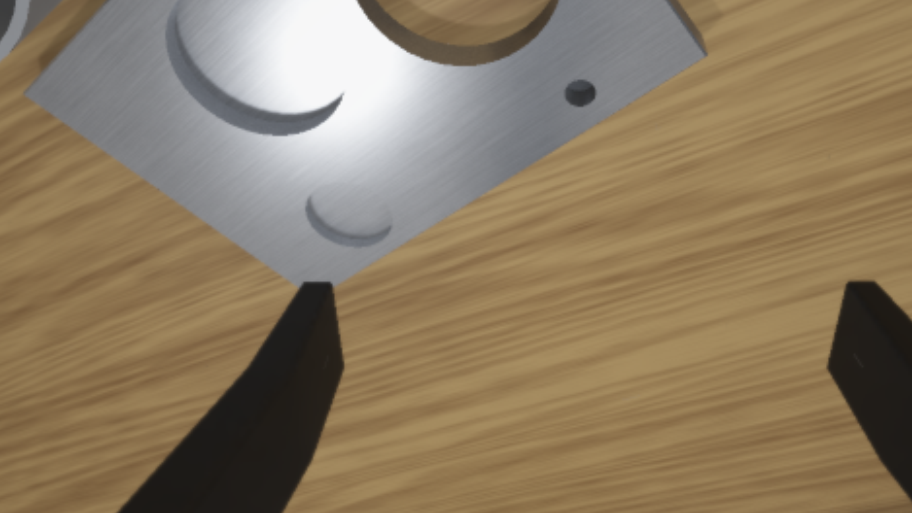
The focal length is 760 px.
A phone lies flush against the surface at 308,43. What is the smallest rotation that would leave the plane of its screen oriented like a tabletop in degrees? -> 0 degrees
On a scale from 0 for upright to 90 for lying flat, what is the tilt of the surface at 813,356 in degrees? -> 90 degrees
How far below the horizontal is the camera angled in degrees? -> 45 degrees
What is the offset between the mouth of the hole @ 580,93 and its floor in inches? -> 0.3 in
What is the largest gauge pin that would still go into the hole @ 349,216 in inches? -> 0.9 in
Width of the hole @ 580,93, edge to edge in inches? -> 0.3 in
